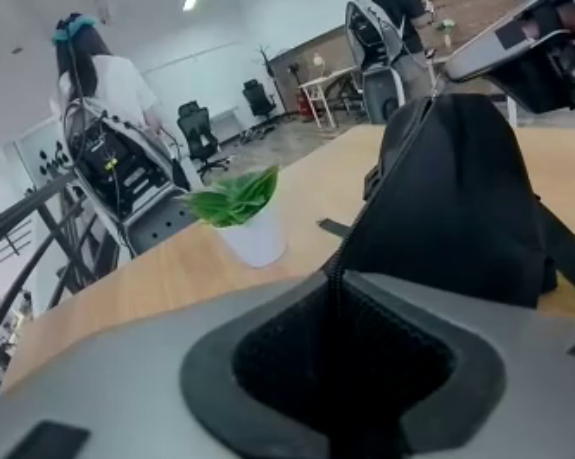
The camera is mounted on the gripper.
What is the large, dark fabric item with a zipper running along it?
A black bag
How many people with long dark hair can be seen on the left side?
Just one
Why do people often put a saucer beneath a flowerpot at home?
It catches extra water that drains out, so the furniture or floor stays dry.
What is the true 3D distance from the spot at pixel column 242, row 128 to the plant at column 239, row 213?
580 centimetres
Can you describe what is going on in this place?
The view is tilted and looks across a wooden surface in a bright indoor room with pale walls. People wearing bulky grey and black gear on their backs stand around, with office chairs and a small table further off.
